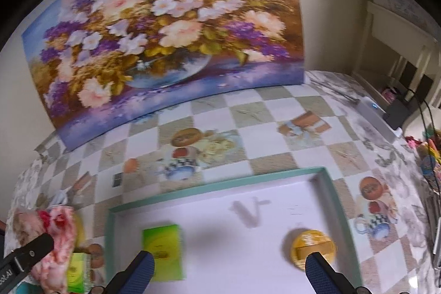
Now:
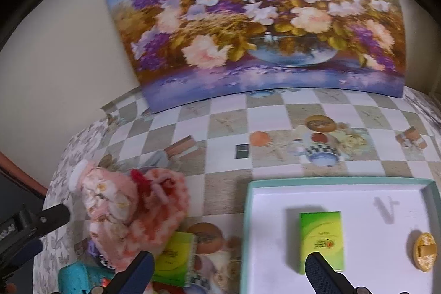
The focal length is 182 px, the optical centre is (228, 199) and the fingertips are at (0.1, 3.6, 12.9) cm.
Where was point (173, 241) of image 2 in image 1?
[72, 260]
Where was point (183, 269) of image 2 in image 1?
[81, 280]
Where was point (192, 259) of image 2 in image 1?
[87, 272]
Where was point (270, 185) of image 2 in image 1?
[121, 209]
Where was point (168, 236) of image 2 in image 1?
[68, 256]
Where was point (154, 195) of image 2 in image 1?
[51, 229]
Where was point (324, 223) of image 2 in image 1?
[160, 237]
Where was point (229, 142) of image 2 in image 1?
[110, 173]
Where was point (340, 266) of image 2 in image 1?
[178, 276]
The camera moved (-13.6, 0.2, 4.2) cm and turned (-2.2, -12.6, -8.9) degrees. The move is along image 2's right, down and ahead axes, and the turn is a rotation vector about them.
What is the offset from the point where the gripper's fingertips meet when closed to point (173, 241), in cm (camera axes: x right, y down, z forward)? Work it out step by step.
In image 1: (72, 260)
Lens distortion: too large to triangulate
Estimated depth ≈ 20.0 cm
Right of the camera ≈ -6.3 cm
Down from the camera ≈ 4.9 cm
Offset = (right, down, depth) − fingertips = (-6.3, 4.9, 20.0) − (0.1, 3.6, 12.9) = (-6.4, 1.3, 7.1) cm
Between the fingers? no
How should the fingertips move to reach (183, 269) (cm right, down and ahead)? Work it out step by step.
In image 1: (81, 280)
Lens distortion: too large to triangulate
Estimated depth ≈ 18.6 cm
Right of the camera ≈ -4.8 cm
Down from the camera ≈ 7.7 cm
Offset = (right, down, depth) − fingertips = (-4.8, 7.7, 18.6) − (0.1, 3.6, 12.9) = (-4.9, 4.1, 5.7) cm
Between the fingers? no
